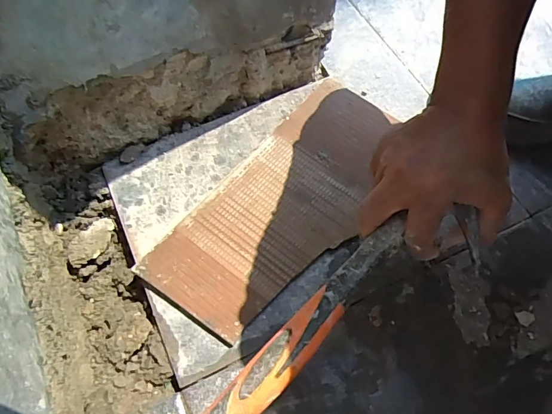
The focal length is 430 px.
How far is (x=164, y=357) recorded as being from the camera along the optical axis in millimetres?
391

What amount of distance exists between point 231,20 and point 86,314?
32.4cm

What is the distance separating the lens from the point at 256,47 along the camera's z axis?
46.4 cm

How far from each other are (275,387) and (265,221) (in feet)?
0.586

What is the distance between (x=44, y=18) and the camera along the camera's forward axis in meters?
0.327

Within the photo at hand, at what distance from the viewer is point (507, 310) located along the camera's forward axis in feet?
1.366

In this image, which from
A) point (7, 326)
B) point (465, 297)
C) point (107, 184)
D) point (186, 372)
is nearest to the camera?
point (7, 326)

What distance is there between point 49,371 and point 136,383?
92 mm

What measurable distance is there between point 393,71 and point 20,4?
425 millimetres

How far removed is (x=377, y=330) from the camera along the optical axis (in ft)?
1.326

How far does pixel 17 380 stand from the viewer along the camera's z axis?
22.1cm

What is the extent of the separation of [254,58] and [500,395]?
409 millimetres

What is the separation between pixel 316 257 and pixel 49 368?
244 mm

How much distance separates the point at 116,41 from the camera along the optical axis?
37.2cm

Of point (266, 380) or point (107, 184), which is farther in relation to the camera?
point (107, 184)

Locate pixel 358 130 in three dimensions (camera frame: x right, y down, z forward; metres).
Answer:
(0.097, -0.090, 0.506)

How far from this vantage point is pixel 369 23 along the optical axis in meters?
0.612

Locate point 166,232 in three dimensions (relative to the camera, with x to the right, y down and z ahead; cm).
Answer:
(-11.2, 2.6, 44.1)

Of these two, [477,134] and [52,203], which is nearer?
[477,134]

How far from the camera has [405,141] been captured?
1.063 feet

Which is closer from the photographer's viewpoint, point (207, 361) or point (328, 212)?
point (207, 361)

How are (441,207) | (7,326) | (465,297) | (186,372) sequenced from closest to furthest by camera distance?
(7,326)
(441,207)
(186,372)
(465,297)

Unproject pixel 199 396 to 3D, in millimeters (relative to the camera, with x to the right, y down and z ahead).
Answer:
(-65, 162, 371)
